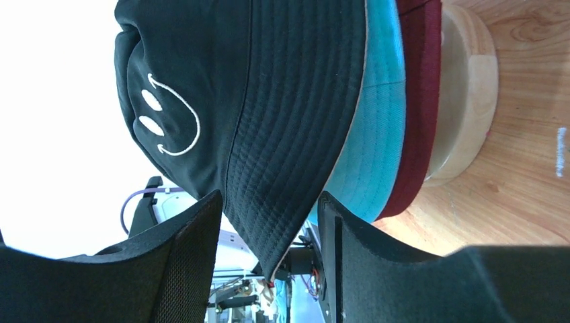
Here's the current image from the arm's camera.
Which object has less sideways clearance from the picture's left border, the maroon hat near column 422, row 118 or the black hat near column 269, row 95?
The black hat.
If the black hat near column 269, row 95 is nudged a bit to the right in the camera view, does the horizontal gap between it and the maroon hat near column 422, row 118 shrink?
Yes.
